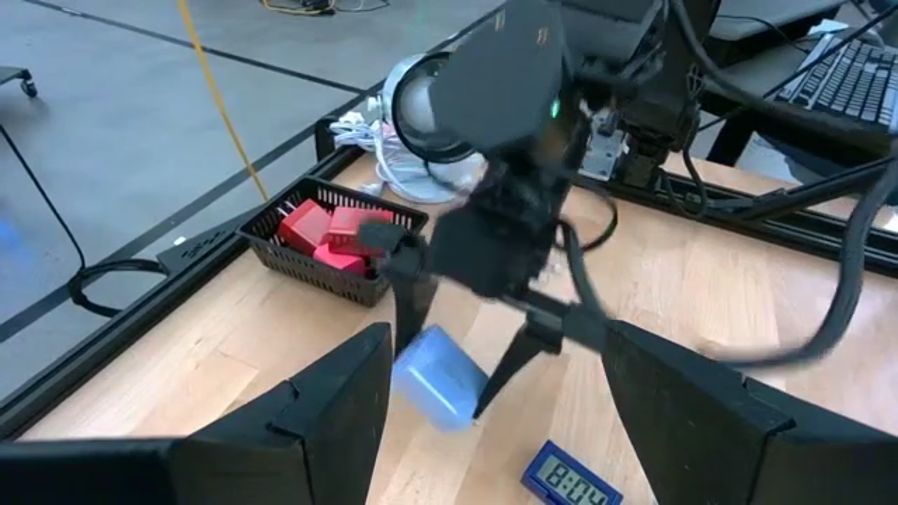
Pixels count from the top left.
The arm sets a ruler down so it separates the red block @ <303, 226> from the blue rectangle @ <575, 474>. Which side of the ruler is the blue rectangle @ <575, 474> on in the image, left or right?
right
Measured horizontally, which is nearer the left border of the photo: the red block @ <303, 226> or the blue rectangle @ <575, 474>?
the red block
